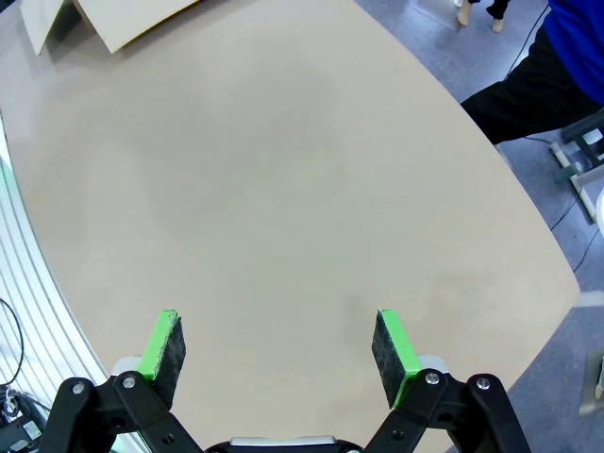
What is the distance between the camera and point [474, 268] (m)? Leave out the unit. 0.399
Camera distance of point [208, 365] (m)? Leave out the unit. 0.358
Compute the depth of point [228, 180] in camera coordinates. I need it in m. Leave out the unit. 0.397
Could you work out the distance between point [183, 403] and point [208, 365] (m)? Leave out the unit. 0.058
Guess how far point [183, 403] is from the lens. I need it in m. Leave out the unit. 0.348
